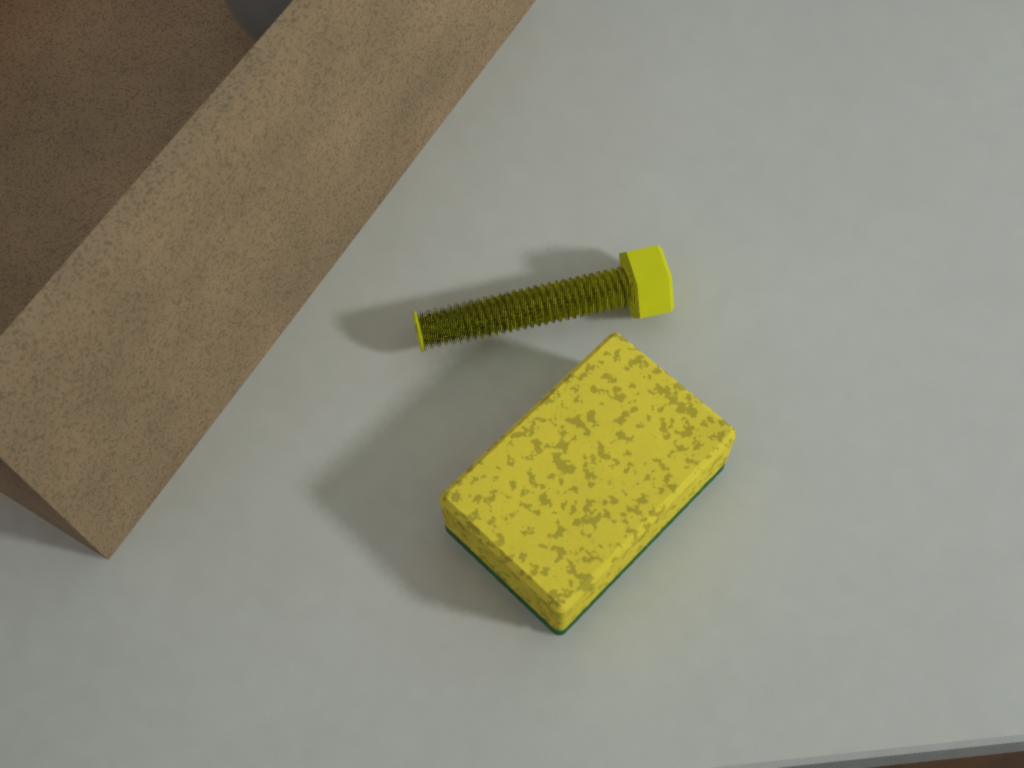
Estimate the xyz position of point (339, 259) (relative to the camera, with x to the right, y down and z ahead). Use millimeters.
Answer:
(-67, -48, 473)

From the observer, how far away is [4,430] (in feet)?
1.090

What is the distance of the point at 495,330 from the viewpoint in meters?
0.445

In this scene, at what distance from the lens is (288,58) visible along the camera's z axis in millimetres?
371

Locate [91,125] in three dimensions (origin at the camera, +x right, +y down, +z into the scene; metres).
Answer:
(-0.173, -0.106, 0.499)

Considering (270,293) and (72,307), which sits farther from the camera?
(270,293)

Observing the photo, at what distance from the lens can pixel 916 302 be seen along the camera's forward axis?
46.1 centimetres

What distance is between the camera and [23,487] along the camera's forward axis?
37.2 centimetres

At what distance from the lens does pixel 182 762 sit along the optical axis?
15.47 inches

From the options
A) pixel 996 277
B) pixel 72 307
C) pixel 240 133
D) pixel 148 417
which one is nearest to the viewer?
pixel 72 307

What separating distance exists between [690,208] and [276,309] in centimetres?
16.6

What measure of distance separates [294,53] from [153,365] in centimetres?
10.7

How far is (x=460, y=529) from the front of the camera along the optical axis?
1.324ft

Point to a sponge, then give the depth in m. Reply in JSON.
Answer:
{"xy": [586, 481], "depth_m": 0.398}

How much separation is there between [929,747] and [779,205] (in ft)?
0.688

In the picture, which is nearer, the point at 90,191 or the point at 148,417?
the point at 148,417

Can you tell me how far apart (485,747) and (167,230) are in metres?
0.191

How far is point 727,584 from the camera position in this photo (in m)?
0.415
